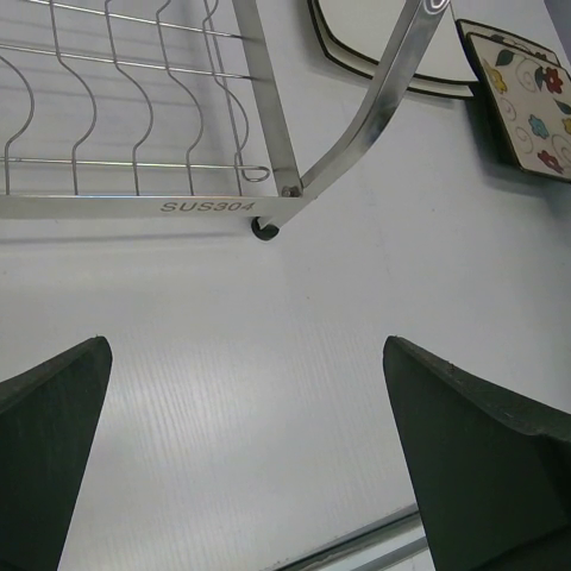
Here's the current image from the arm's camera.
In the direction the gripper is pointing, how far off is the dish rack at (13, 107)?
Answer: 22.9 centimeters
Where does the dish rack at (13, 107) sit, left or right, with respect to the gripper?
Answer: left
